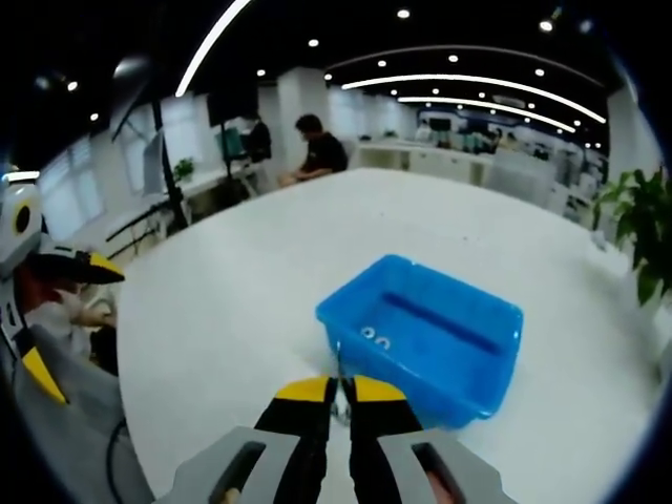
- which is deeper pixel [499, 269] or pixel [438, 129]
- In terms of distance to the camera, between pixel [499, 269] and pixel [438, 129] the larger belongs to pixel [438, 129].
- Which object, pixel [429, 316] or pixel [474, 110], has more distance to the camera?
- Of pixel [429, 316] and pixel [474, 110], the more remote from the camera is pixel [474, 110].
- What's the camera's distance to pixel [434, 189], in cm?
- Relative to the camera, pixel [434, 189] sits at a depth of 68.8 cm.
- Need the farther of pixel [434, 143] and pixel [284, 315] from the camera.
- Comparing pixel [434, 143] with pixel [284, 315], the object at greater depth is pixel [434, 143].
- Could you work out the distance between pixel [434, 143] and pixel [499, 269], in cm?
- The vector from pixel [434, 143] to pixel [499, 269] has a length of 522.7 cm.
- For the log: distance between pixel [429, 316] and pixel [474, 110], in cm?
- Straight-line distance, pixel [429, 316] to pixel [474, 110]: 571.3 cm.
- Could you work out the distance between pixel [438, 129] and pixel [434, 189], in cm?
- The real-world distance between pixel [438, 129] and pixel [434, 189] is approximately 481.2 cm.
